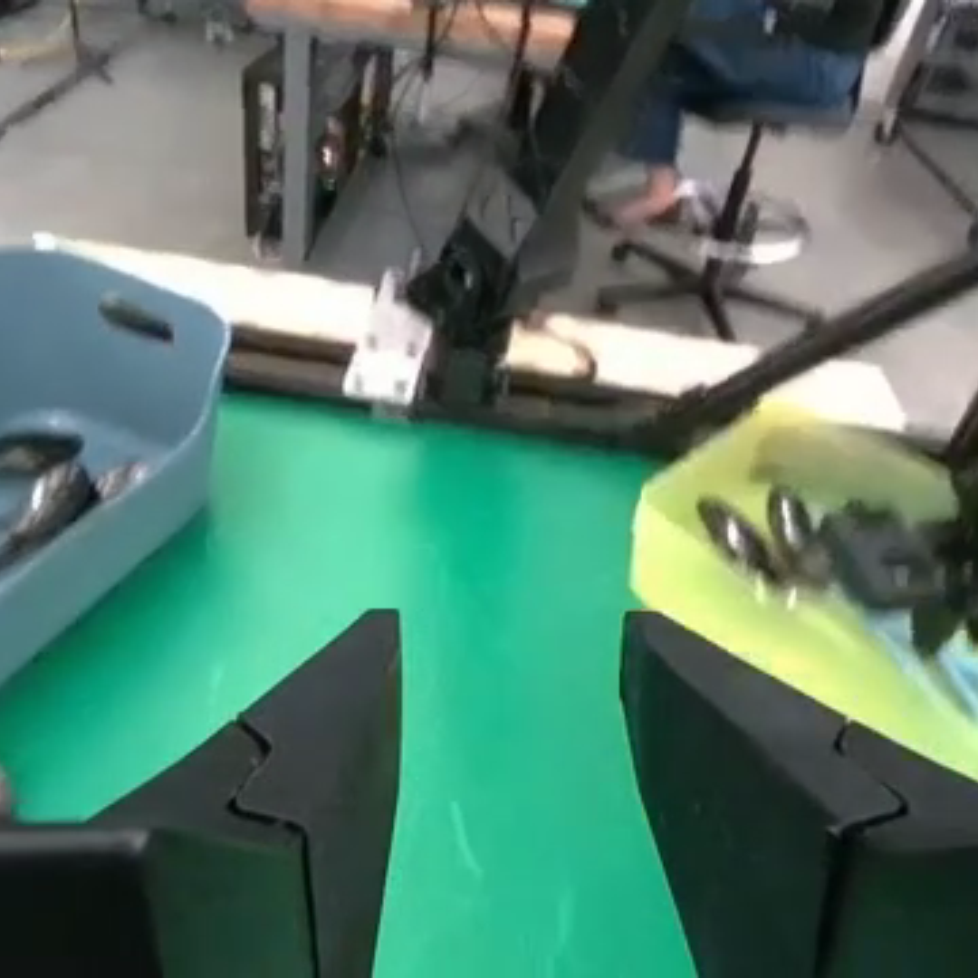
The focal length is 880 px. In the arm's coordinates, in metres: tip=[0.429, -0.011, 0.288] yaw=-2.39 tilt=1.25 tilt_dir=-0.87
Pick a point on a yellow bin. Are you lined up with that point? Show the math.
Yellow bin: at (794, 628)
Where the gripper would land if lowered straight down: below the image
Offset right in the image ≈ 0.202 m
Offset up in the image ≈ 0.233 m
Image right, in the arm's axes = (cos(yaw), sin(yaw)) = (cos(-2.39), sin(-2.39)) = (-0.731, -0.683)
Image up, in the arm's axes = (-sin(yaw), cos(yaw)) = (0.683, -0.731)
Move = offset right × image right + offset up × image up = 0.202 × (-0.731, -0.683) + 0.233 × (0.683, -0.731) = (0.011, -0.308) m
Target = tip + move = (0.429, -0.011) + (0.011, -0.308) = (0.440, -0.319) m
Length of the move = √(0.011² + (-0.308)²) = 0.308 m
Lined up (within 0.02 m)? 0.308 ≥ 0.02, so no
